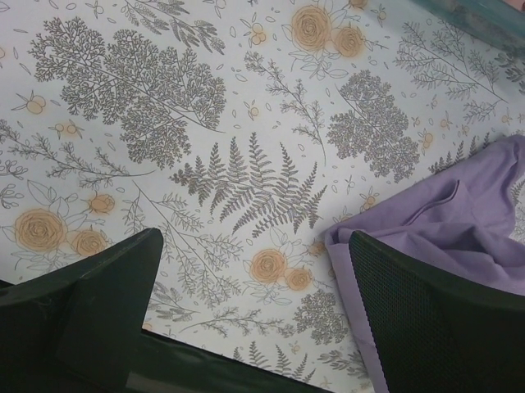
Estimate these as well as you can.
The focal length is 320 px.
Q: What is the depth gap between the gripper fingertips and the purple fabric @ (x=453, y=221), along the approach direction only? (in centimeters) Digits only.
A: 14.3
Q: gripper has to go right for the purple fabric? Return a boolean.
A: True
